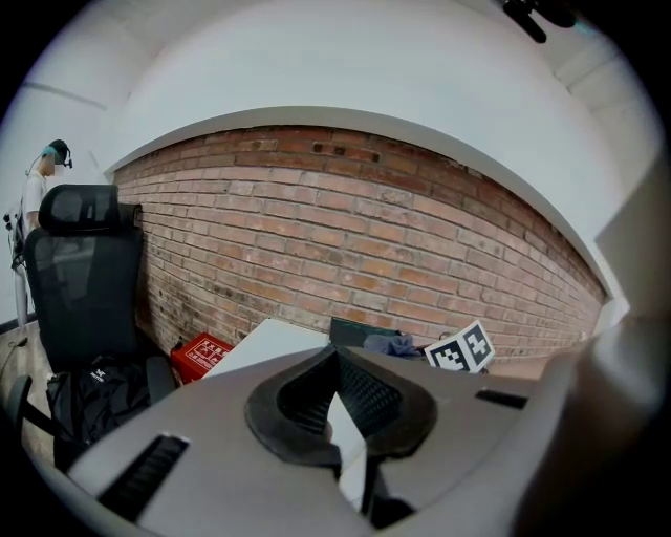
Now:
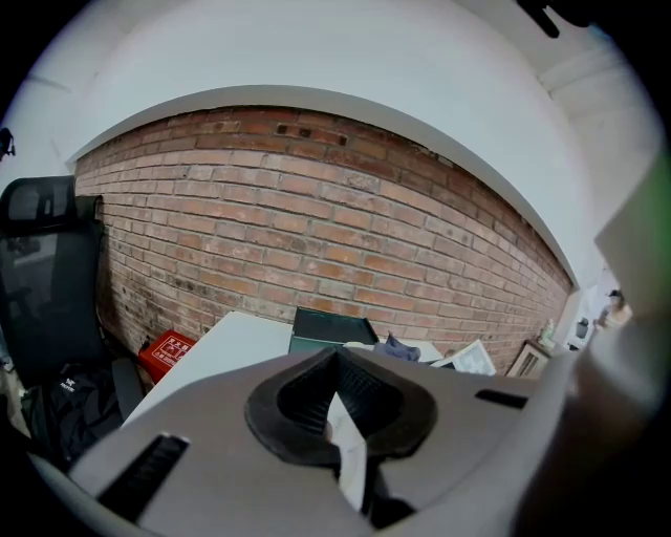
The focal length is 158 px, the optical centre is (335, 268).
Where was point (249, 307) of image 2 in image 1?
[285, 315]
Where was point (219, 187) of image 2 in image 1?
[260, 202]
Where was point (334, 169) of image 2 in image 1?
[369, 185]
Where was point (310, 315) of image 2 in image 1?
[345, 325]
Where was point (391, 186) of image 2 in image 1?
[424, 200]
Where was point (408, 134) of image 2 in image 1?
[438, 149]
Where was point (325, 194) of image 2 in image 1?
[361, 209]
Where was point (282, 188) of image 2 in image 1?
[320, 204]
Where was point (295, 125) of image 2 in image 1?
[330, 143]
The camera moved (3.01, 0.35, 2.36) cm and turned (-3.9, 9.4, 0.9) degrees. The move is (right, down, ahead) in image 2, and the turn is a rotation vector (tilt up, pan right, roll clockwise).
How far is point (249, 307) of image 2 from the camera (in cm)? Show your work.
Same point in image 1: (285, 315)
Lens distortion: too large to triangulate
Estimated depth ≈ 51.1 cm
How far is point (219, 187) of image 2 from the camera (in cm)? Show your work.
Same point in image 1: (260, 202)
Lens distortion: too large to triangulate
Estimated depth ≈ 42.1 cm
